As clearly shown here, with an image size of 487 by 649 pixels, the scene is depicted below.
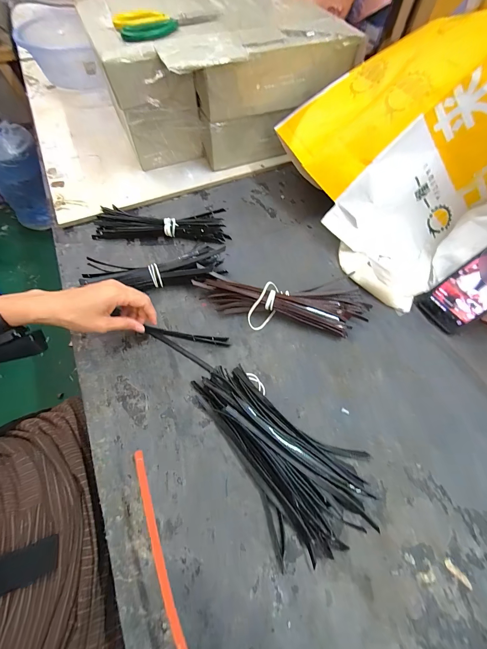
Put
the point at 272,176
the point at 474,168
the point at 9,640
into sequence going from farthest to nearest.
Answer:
1. the point at 272,176
2. the point at 474,168
3. the point at 9,640

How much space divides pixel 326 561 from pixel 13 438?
17.04 inches

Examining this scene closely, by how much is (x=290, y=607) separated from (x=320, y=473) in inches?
5.18

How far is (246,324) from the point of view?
1.510ft

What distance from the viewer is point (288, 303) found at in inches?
17.79

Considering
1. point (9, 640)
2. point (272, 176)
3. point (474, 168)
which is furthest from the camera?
point (272, 176)

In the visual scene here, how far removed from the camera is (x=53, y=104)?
0.79 m

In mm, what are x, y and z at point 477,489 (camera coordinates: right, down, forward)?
(287, 202, 349)

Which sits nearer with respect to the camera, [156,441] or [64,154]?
[156,441]

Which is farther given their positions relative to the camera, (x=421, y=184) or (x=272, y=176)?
(x=272, y=176)

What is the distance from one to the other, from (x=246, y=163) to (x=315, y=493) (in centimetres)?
65.1

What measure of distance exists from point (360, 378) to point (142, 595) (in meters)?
0.37

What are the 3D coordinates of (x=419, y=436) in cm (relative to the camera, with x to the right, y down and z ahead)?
(23.6, 15.0, 38.1)

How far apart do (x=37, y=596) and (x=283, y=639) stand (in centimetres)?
25.8

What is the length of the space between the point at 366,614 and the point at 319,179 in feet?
1.96

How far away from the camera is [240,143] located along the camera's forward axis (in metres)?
0.60

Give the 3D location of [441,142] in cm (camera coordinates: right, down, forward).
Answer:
(31.5, -29.0, 45.3)

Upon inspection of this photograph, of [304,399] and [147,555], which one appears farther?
[304,399]

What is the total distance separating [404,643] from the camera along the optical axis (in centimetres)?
28.2

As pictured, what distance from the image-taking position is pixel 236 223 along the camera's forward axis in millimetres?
577

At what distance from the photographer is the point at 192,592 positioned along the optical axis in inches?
11.74

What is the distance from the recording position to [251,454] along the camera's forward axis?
355 millimetres

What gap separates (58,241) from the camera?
0.54 metres
